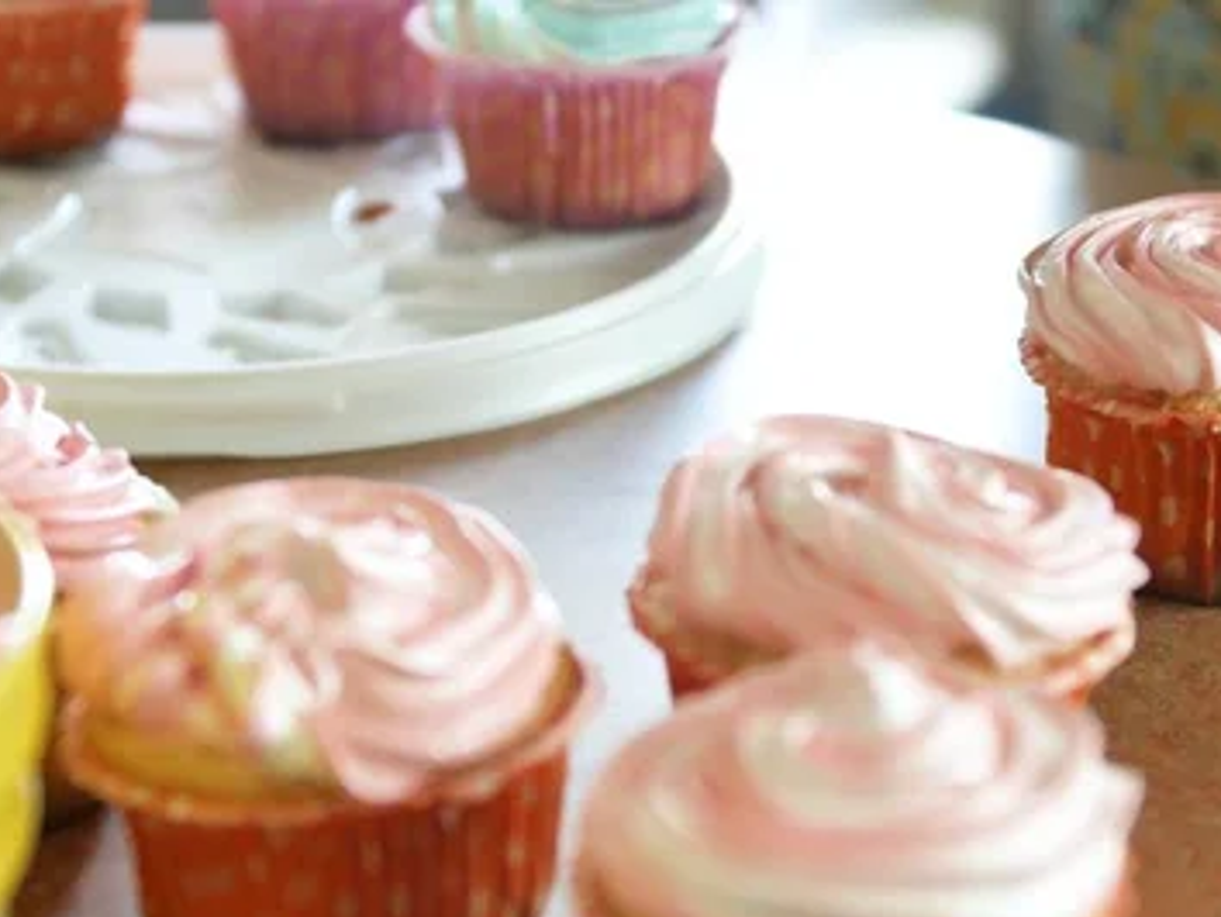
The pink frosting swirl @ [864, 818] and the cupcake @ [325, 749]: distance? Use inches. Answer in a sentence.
My estimate is 3.1 in.
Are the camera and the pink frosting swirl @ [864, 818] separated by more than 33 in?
No
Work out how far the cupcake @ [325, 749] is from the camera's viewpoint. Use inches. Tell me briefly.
Approximately 20.7 in.
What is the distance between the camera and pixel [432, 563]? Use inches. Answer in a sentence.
I'd estimate 22.0 in.
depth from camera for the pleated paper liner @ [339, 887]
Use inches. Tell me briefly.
About 21.4 in.
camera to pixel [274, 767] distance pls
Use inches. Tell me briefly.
20.8 in.
